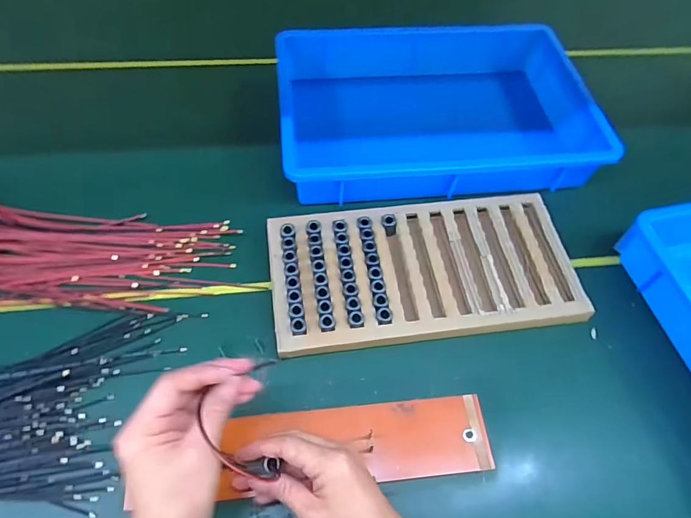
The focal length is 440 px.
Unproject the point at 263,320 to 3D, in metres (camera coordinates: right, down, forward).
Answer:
(-0.093, 0.070, 0.504)

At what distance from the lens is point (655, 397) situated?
481 millimetres

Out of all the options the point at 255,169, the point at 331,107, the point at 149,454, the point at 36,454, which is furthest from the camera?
the point at 331,107

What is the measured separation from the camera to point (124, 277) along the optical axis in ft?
1.711

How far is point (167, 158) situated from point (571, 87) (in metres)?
0.567

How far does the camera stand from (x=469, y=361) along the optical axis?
0.477m

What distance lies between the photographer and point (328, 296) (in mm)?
495

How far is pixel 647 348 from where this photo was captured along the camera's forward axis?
502mm

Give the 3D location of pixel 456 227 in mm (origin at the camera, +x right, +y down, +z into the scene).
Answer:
(139, -40, 555)

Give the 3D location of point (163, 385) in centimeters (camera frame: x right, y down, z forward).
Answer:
(-13.6, 9.5, 33.2)

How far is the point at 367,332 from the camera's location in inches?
18.93

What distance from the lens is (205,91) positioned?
2.245 ft

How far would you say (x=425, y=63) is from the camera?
718mm

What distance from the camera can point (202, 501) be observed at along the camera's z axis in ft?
1.066

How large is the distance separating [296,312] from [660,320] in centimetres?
41.6

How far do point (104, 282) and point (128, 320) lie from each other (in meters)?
0.062

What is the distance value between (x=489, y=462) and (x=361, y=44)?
598 millimetres

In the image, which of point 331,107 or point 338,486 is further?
point 331,107

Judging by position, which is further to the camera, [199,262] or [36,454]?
[199,262]

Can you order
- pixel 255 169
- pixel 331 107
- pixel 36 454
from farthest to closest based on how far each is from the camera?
pixel 331 107, pixel 255 169, pixel 36 454

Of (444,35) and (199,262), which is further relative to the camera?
(444,35)

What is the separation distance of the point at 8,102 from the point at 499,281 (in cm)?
67.9

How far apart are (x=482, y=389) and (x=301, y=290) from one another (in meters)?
0.222
